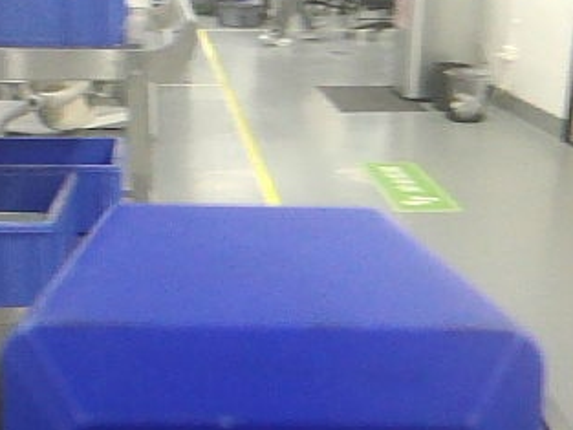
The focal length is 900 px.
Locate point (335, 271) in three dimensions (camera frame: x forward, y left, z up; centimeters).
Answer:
(9.0, -0.5, -0.6)

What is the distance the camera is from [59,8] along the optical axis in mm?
1628

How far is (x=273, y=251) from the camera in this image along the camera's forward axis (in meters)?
0.096

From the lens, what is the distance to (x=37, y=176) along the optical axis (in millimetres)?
1993

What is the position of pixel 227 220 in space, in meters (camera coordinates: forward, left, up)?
(0.110, 0.007, -0.001)

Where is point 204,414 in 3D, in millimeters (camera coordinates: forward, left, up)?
(66, 6, -15)

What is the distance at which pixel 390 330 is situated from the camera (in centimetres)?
7.4

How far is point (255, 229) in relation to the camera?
4.11 inches

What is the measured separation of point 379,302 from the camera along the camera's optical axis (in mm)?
80

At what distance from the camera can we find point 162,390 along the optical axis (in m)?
0.068

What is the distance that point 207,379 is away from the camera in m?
0.070

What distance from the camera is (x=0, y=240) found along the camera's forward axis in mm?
1662

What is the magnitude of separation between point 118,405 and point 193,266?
0.084 ft
